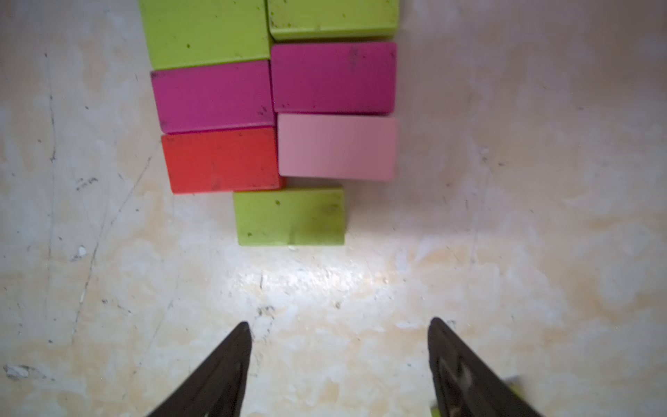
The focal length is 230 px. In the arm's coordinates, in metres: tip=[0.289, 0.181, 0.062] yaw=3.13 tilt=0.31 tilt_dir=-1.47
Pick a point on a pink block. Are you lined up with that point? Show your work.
Pink block: pixel (337, 146)
Spot straight below the gripper: (338, 274)
Gap right in the image ≈ -0.001 m
Gap up in the image ≈ 0.074 m
Image right, in the arm's axes = (cos(yaw), sin(yaw)) = (cos(3.13), sin(3.13)) = (-1.000, 0.012)
Image up, in the arm's axes = (-sin(yaw), cos(yaw)) = (-0.012, -1.000)
Move = gap right × image right + gap up × image up = -0.001 × (-1.000, 0.012) + 0.074 × (-0.012, -1.000) = (0.000, -0.074) m
Target = tip + move = (0.289, 0.181) + (0.000, -0.074) = (0.289, 0.107) m
Length of the move = √(0.000² + (-0.074)²) = 0.074 m
Lined up (within 0.02 m)? 0.074 ≥ 0.02, so no
